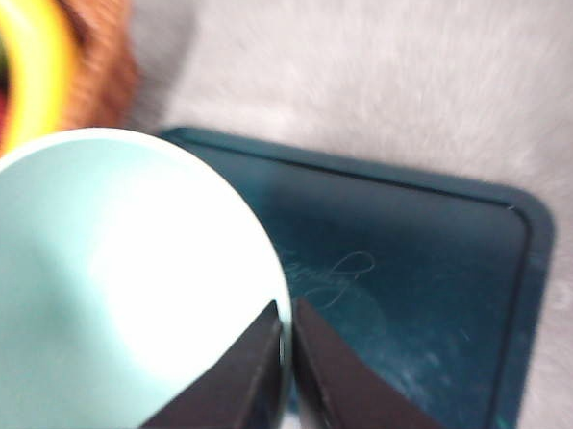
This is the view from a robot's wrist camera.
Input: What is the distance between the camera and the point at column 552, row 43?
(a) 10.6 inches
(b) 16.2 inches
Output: a
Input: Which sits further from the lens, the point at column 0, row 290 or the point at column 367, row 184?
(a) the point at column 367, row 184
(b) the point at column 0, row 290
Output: a
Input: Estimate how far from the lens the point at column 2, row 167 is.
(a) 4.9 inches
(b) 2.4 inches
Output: a
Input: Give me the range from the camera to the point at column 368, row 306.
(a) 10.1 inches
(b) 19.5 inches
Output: a
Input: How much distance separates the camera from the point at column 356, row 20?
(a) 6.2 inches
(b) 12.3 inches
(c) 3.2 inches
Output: b
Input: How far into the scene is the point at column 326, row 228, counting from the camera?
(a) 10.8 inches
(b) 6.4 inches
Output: a
